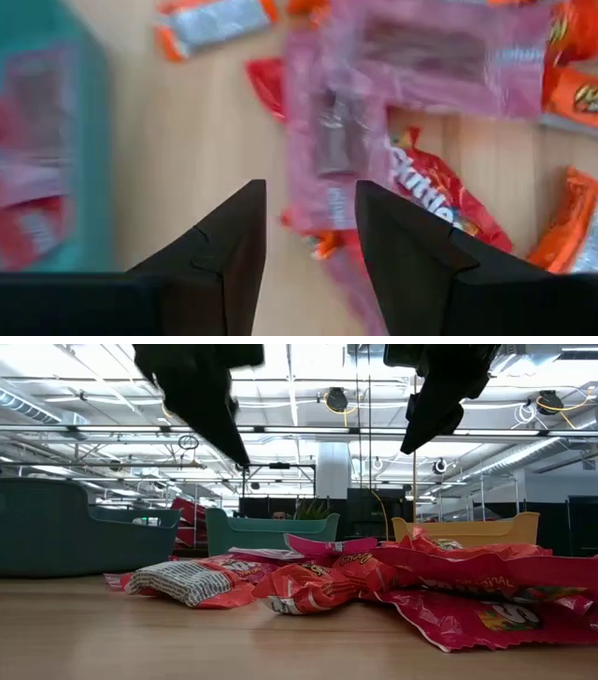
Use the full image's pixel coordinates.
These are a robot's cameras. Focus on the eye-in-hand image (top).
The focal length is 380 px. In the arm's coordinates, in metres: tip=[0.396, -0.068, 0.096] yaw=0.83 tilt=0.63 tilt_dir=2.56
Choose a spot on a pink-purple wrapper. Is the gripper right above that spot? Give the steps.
Pink-purple wrapper: at (333, 140)
Where the gripper would land: (323, 212)
Gap right in the image ≈ 0.006 m
Gap up in the image ≈ 0.037 m
Image right, in the arm's axes = (cos(yaw), sin(yaw)) = (cos(0.83), sin(0.83)) = (0.675, 0.738)
Image up, in the arm's axes = (-sin(yaw), cos(yaw)) = (-0.738, 0.675)
Move = gap right · image right + gap up · image up = 0.006 · (0.675, 0.738) + 0.037 · (-0.738, 0.675) = (-0.023, 0.029) m
Target = tip + move = (0.396, -0.068) + (-0.023, 0.029) = (0.373, -0.039) m
Length of the move = √((-0.023)² + 0.029²) = 0.037 m
Lined up (within 0.02 m)? 0.037 ≥ 0.02, so no
